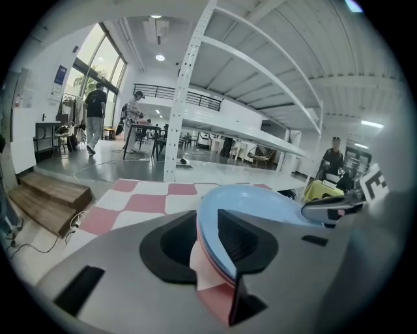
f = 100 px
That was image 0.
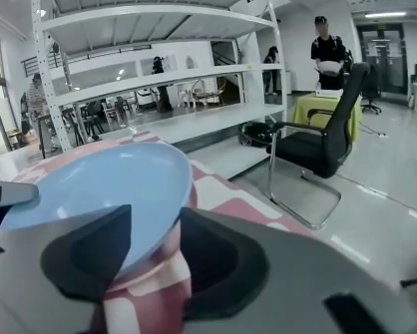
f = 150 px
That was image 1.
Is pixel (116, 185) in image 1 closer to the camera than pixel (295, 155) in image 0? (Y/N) Y.
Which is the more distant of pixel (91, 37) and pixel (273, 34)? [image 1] Pixel (273, 34).
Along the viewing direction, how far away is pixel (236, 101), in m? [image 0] 1.008 m.
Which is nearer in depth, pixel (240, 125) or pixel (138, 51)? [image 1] Pixel (240, 125).
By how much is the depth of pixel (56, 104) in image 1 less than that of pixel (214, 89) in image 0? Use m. 0.446 m.
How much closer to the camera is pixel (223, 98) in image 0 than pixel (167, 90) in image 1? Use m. 3.579 m.
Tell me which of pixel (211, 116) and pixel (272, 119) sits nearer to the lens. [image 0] Pixel (211, 116).
